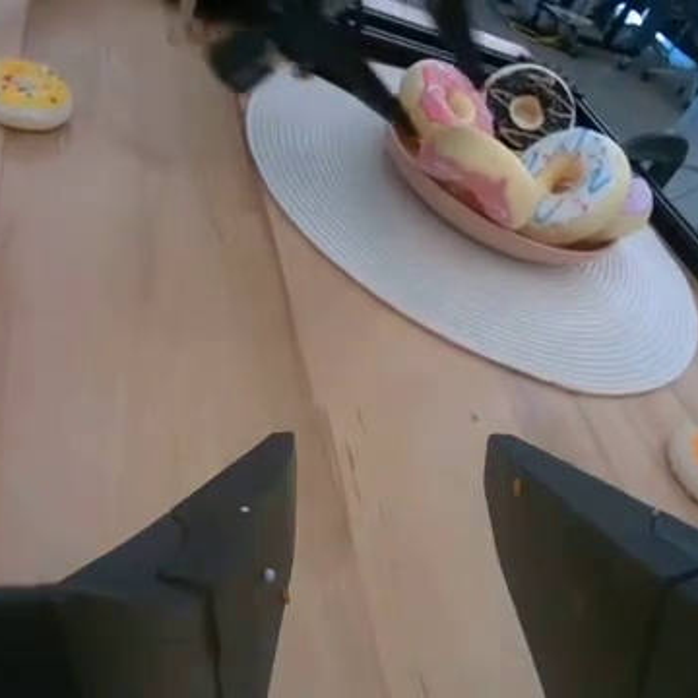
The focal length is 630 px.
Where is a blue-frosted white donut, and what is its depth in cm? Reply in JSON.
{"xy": [574, 163], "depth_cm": 41.8}
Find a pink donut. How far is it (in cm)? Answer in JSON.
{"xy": [443, 99], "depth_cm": 43.3}
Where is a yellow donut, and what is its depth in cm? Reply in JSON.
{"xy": [20, 90], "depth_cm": 32.3}
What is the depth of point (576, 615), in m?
0.076
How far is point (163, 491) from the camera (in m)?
0.229
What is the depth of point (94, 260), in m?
0.290
